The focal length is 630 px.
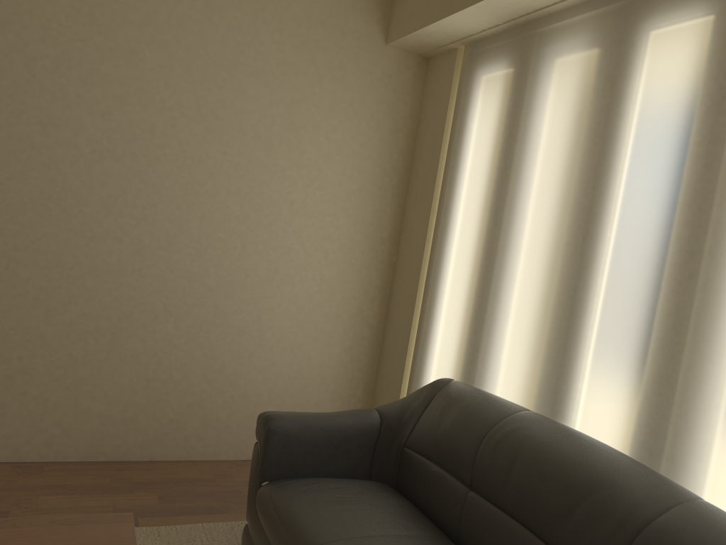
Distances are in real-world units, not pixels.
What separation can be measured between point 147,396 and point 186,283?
26.3 inches

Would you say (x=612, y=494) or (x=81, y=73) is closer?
(x=612, y=494)

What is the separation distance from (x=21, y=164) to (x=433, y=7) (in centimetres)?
224

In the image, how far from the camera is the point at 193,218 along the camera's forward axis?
3.49 metres

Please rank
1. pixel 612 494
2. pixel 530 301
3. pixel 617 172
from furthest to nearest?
pixel 530 301
pixel 617 172
pixel 612 494

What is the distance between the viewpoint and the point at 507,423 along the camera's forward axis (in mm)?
2308

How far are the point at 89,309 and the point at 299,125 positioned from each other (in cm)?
154

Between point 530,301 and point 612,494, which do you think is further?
point 530,301

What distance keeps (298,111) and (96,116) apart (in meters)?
1.09

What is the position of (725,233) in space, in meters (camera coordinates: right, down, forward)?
(1.13, -0.12, 1.96)

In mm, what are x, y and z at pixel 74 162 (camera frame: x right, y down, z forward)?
(-1478, -560, 3217)

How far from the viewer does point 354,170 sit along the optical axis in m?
3.83

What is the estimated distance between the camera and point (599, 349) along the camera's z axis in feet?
7.78

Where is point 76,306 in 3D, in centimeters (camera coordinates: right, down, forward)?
(-151, 18, 331)

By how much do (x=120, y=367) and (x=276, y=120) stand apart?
5.33 feet

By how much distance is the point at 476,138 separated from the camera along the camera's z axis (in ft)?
10.8

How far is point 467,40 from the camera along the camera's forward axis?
3440mm

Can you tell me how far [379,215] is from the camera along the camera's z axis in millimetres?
3937

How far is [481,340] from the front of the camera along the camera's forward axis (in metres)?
3.05

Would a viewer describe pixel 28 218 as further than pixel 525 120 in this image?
Yes

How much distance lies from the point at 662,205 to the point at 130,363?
2.75 metres

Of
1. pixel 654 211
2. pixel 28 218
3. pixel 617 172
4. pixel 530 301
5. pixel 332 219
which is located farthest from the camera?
pixel 332 219

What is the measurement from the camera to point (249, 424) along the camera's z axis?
12.4ft
